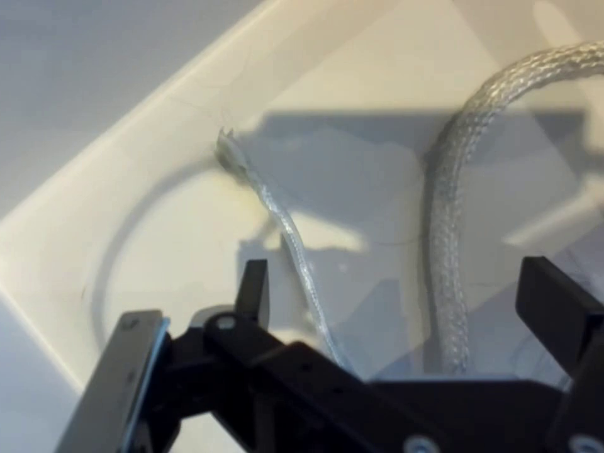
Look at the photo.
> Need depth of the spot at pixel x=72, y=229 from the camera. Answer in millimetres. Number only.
242
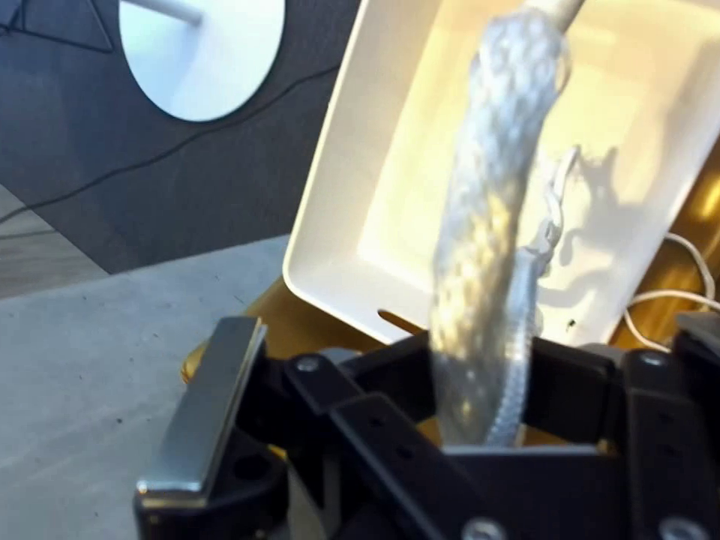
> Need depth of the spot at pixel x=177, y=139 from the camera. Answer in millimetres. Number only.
1705
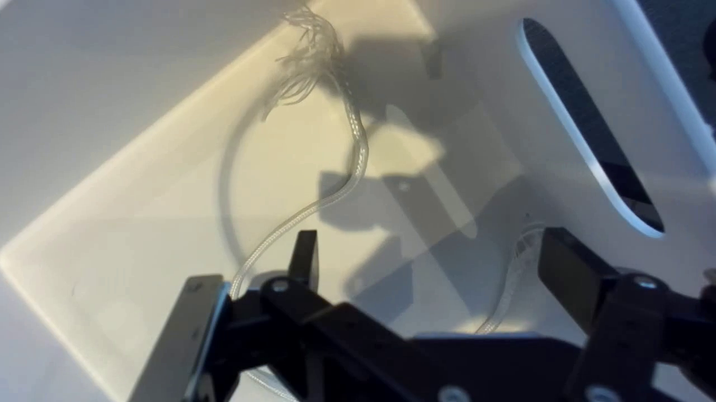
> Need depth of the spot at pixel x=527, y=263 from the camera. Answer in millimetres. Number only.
273
